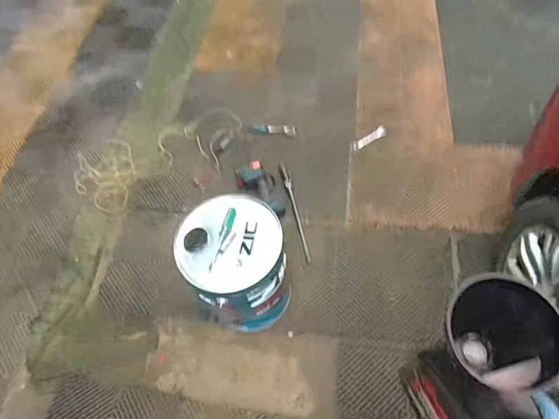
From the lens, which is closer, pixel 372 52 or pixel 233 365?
pixel 233 365

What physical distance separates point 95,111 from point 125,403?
1282 mm

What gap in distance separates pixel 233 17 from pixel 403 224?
153.2cm

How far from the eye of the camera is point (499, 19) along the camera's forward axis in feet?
7.004

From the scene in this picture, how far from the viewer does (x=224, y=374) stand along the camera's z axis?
1322 millimetres

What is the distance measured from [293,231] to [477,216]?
671 mm

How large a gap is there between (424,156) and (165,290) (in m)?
1.131

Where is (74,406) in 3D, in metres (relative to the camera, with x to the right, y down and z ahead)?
(-0.627, 0.605, 1.288)

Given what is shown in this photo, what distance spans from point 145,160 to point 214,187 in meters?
0.357

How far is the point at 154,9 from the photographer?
2392 mm

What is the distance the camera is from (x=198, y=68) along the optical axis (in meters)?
2.034

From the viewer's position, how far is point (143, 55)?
2121 mm

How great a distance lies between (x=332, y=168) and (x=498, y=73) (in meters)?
0.951

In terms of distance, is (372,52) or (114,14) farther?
(114,14)

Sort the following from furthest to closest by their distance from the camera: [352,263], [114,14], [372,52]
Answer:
1. [114,14]
2. [372,52]
3. [352,263]

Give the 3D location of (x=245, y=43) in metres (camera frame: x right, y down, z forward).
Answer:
(-0.171, -0.856, 2.136)

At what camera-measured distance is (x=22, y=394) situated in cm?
133.6

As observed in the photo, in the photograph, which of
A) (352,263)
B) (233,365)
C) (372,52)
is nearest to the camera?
(233,365)

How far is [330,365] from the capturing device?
50.50 inches

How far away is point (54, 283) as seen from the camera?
1.539 meters

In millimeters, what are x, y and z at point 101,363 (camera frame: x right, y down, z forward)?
(-584, 506, 1376)

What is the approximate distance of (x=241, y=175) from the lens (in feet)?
5.383

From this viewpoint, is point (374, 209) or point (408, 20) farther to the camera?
point (408, 20)
